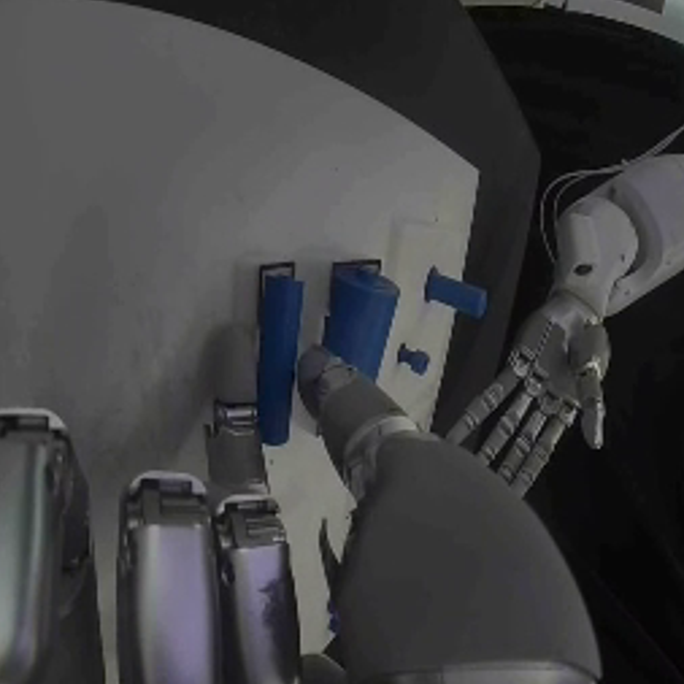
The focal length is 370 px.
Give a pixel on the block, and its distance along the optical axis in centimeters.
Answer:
(363,314), 16.1 centimeters

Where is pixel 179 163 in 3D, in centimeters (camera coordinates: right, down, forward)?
(-5.3, -5.1, 11.4)

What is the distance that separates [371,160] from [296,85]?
0.065 meters

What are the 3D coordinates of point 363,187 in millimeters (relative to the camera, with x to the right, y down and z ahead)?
(13, -69, 201)

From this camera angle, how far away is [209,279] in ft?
0.438

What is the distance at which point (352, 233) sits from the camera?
0.200 meters

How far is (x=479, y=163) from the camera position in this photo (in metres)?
0.355

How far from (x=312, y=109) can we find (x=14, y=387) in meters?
0.147

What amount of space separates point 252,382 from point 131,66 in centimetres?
11.3

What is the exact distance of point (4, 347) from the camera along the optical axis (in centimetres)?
7.5

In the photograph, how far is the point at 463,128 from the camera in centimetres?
30.5

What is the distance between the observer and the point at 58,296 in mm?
88

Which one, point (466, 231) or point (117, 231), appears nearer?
point (117, 231)

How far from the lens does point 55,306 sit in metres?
0.088

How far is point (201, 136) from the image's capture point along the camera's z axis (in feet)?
0.389

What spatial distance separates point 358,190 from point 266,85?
7.4cm

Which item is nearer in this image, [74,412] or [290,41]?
[74,412]

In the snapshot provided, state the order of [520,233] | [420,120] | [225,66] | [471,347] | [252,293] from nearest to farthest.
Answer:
[225,66]
[252,293]
[420,120]
[471,347]
[520,233]
